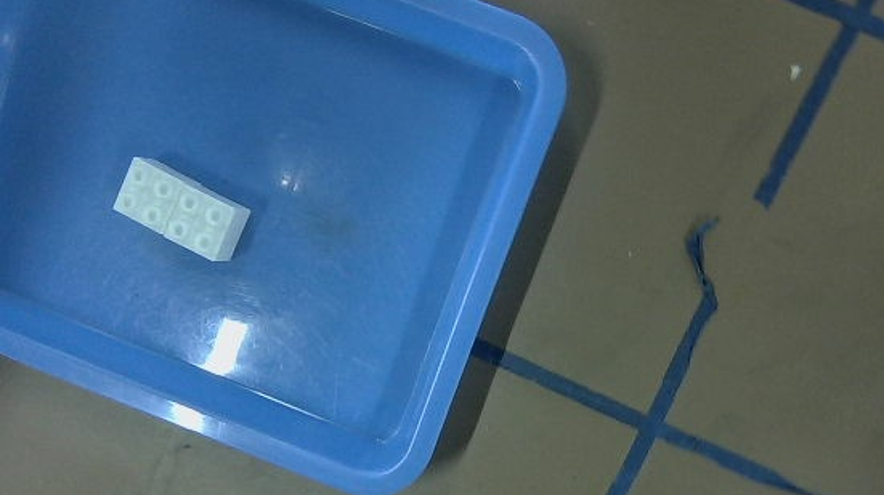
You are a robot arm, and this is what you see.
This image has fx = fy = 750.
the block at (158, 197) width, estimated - 3.4 cm
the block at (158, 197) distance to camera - 40.6 cm
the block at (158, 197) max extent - 6.7 cm
